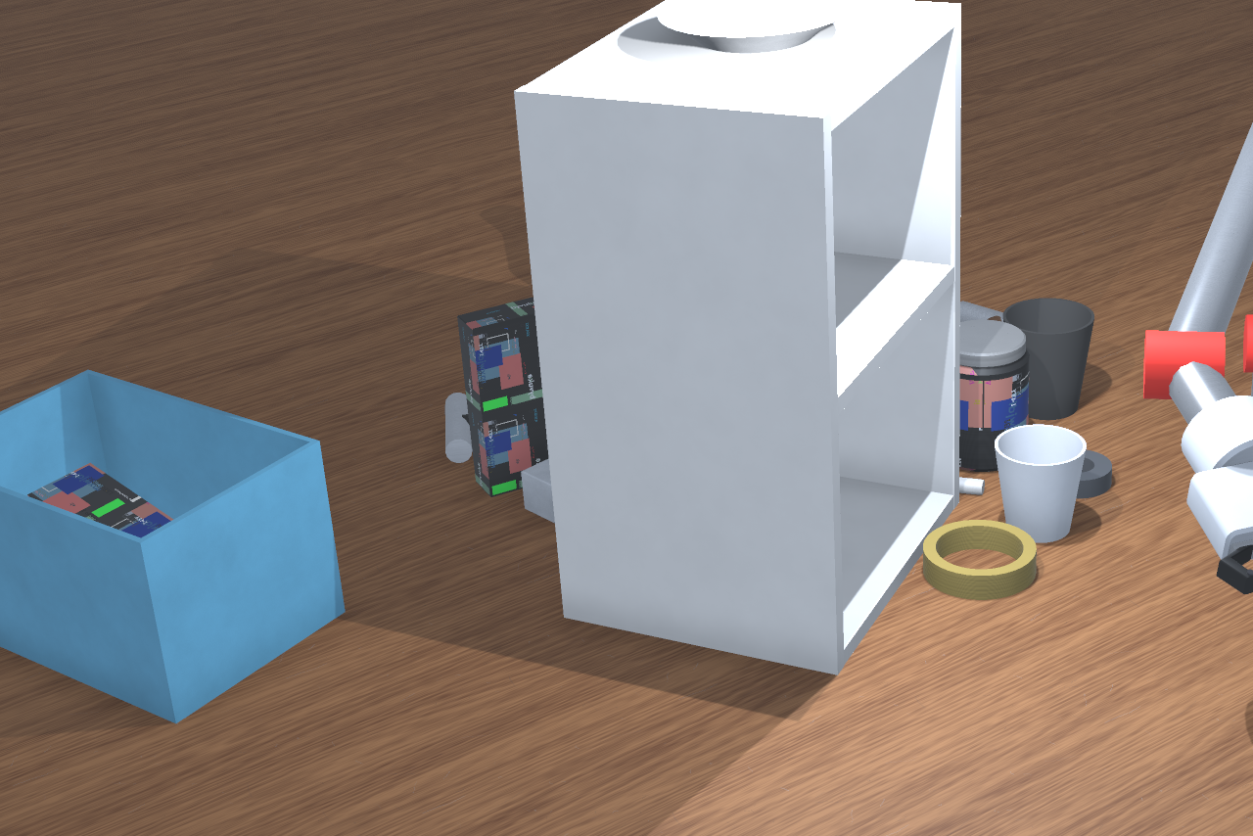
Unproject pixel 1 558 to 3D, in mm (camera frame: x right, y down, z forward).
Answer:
(-530, 119, 1743)

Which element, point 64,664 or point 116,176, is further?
point 116,176

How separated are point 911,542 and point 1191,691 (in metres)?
0.302

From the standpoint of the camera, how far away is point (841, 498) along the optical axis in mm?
1913

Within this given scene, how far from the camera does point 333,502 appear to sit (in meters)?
2.005

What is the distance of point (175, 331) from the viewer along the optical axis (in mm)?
2417

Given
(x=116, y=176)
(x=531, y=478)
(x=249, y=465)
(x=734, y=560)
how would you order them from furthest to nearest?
(x=116, y=176) > (x=531, y=478) > (x=249, y=465) > (x=734, y=560)

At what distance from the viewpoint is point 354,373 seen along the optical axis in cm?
227.5

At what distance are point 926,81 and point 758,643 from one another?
0.495 metres

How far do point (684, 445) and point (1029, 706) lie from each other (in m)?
0.341

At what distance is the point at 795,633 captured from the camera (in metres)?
1.678

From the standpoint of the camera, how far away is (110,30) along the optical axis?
12.056 ft

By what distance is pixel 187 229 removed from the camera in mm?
2725

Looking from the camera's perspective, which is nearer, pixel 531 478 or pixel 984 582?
pixel 984 582

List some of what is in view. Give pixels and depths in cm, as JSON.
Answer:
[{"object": "plate", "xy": [752, 22], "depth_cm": 169.2}]

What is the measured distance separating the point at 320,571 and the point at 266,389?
20.35 inches

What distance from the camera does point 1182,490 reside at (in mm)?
1912

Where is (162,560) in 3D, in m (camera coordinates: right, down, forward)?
(-0.367, 0.113, 1.627)
